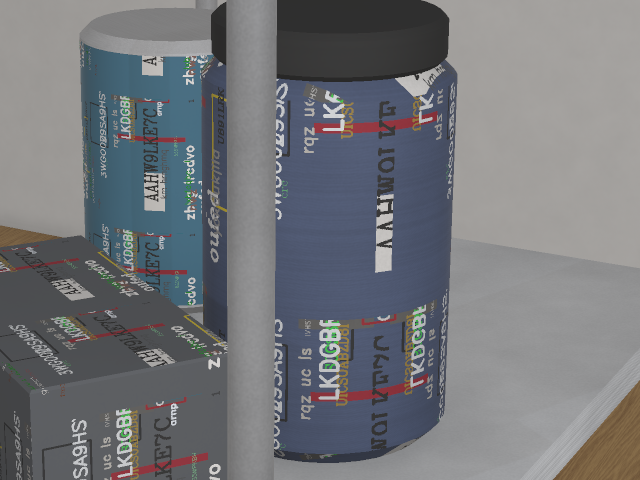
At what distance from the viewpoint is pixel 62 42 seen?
390.4 cm

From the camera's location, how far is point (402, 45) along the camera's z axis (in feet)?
1.798

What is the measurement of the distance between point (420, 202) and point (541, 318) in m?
0.167

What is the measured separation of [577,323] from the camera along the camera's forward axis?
2.334 ft

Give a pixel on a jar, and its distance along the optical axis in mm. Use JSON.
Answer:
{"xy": [348, 221], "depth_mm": 555}

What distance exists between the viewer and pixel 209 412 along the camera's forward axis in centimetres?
50.4

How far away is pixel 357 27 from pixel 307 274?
7.8cm

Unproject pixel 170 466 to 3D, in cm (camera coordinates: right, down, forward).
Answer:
(-4.2, 6.3, 50.3)

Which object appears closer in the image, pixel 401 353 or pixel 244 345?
pixel 244 345

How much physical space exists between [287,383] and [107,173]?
0.164 m

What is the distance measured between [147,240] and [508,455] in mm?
183

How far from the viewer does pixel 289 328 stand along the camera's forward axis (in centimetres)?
56.8

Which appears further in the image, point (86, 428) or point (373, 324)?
point (373, 324)

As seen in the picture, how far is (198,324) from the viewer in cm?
52.3

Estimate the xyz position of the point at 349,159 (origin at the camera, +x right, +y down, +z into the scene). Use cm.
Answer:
(0.9, -2.5, 54.9)

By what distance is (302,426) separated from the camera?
57.7 cm

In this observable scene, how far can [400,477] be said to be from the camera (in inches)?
22.74

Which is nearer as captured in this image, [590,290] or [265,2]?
[265,2]
